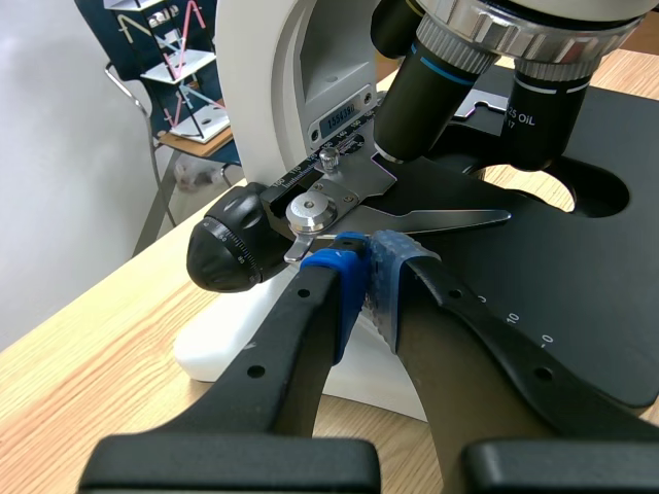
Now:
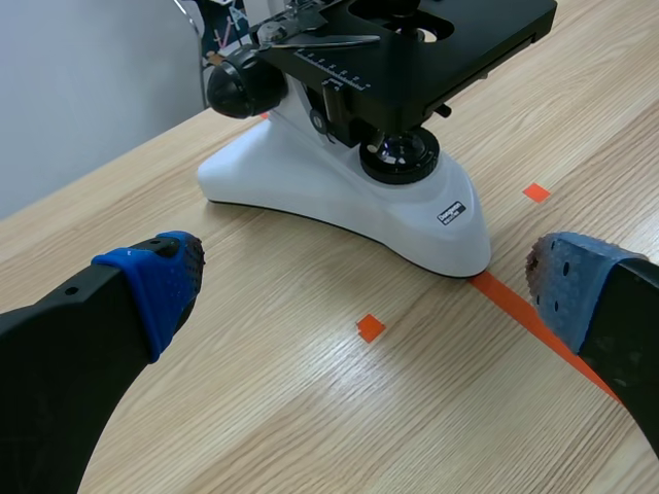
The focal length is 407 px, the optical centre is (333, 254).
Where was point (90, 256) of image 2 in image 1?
out of view
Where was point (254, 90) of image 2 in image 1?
[261, 256]
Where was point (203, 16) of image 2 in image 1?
[150, 95]
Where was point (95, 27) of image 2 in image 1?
[27, 119]
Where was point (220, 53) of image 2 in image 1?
[173, 131]
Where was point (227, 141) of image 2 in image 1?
hidden
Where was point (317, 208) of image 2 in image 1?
[360, 394]
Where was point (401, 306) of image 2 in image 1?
out of view
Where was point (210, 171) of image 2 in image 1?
[194, 347]
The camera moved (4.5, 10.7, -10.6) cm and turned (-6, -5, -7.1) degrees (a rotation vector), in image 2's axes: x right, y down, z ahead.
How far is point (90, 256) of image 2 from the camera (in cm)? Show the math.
Same point in image 1: out of view, so can't triangulate
Depth ~ 41.7 cm
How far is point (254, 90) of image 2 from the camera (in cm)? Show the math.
Same point in image 1: (261, 256)
Lens distortion: small
With the camera's turn undone = (261, 256) rotated by (6, 5, 7.1) degrees = (300, 207)
Shift in y = 207 - 90 = 117 px
Pixels from centre = 207 - 254 = -47 px
Depth = (focal length * move down - pixels from centre * move ahead) / shift = (407 * 10.7 - (-47) * (-10.6)) / 117 = (4354.9 - 498.2) / 117 = 3856.7 / 117 = 33.0 cm
